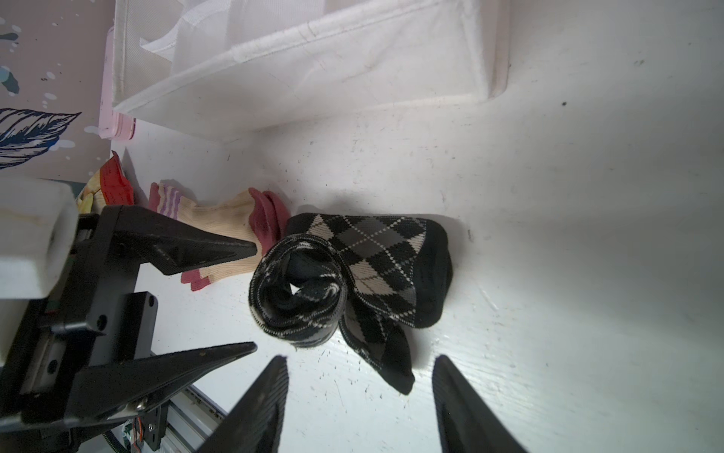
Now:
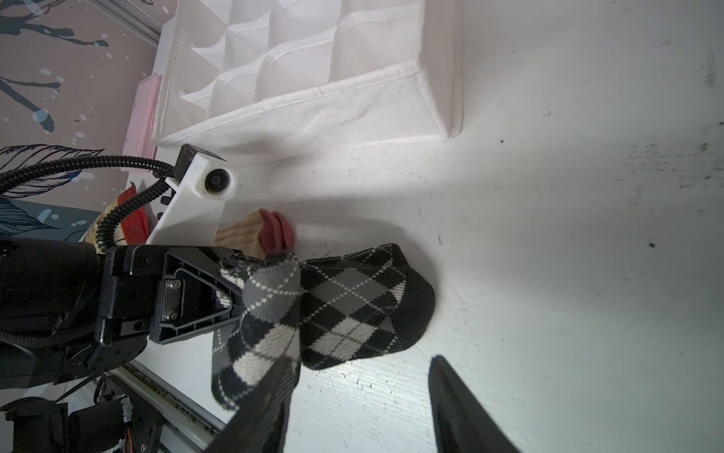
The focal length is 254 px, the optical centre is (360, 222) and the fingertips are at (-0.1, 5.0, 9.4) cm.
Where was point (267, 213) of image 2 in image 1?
[257, 192]
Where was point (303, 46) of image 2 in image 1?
out of view
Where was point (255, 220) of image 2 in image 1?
[245, 200]
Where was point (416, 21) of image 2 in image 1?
out of view
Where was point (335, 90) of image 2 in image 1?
[332, 28]
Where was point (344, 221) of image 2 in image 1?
[348, 203]
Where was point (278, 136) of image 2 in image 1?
[261, 98]
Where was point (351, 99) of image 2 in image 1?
[357, 42]
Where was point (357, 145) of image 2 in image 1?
[364, 108]
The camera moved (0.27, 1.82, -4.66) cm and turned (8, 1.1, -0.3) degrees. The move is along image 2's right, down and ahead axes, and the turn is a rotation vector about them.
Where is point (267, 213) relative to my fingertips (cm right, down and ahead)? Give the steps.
Same point in image 1: (257, 192)
Lens distortion: small
Corrected for the turn = (257, 192) rotated by (-8, -1.1, 0.3) degrees = (252, 227)
Disparity in x = 252 - 267 = -15 px
Pixels from centre = 252 - 360 = -108 px
Depth = (focal length · move right - pixels from centre · move ahead) / disparity = (254 · 0.27 - (-108) · (-4.66)) / (-15) = (68.58 - 503.28) / (-15) = -434.7 / (-15) = 29.0 cm
Right of the camera = (x - centre x) · depth / focal length = (267 - 360) · 29.0 / 254 = -10.6 cm
Down from the camera = (y - centre y) · depth / focal length = (213 - 222) · 29.0 / 254 = -1.0 cm
From the fingertips = (right, down, depth) - fingertips = (-10.6, -1.0, 29.0) - (-0.1, 5.0, 9.4) = (-10.5, -6.0, 19.6) cm
Between the fingers? no
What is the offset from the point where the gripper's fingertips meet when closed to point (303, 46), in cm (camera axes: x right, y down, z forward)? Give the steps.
Same point in image 1: out of view, so can't triangulate
Estimated depth ≈ 22.8 cm
Right of the camera ≈ -5.2 cm
Down from the camera ≈ -14.8 cm
From the fingertips = (right, down, depth) - fingertips = (-5.2, -14.8, 22.8) - (-0.1, 5.0, 9.4) = (-5.1, -19.8, 13.4) cm
Between the fingers? no
